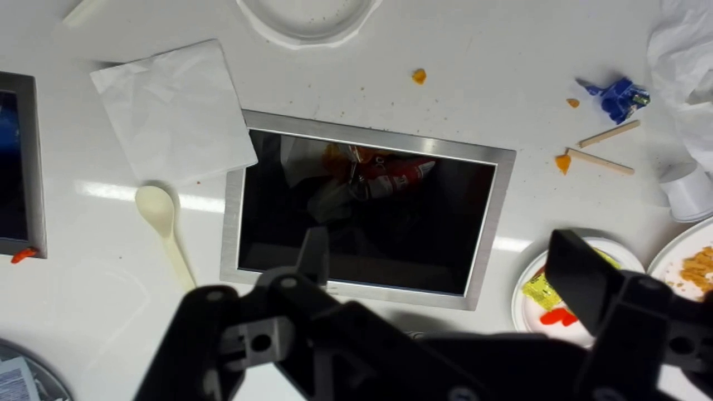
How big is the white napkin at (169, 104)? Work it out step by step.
Physical span ≈ 12.0 cm
Opposite edges: (154, 56), (193, 180)
Apparent span = √((193 − 154)² + (180 − 56)²) = 130 px
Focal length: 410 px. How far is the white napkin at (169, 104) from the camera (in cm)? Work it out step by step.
Distance = focal length × physical span ÷ apparent span = 410 × 12.0 ÷ 130 = 37.8 cm
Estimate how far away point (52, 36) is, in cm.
37.2
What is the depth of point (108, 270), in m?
0.439
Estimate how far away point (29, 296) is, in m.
0.445
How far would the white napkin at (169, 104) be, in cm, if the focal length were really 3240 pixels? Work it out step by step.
Distance = focal length × physical span ÷ apparent span = 3240 × 12.0 ÷ 130 = 299.1 cm
